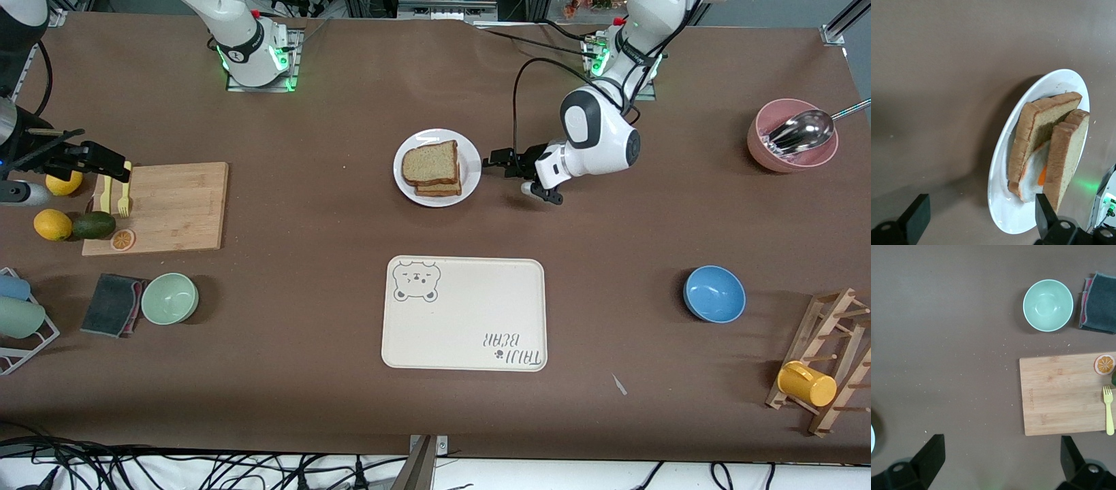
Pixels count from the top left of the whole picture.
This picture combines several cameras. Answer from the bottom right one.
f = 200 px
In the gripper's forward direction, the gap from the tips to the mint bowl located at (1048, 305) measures 366 mm.
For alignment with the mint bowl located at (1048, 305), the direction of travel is right.
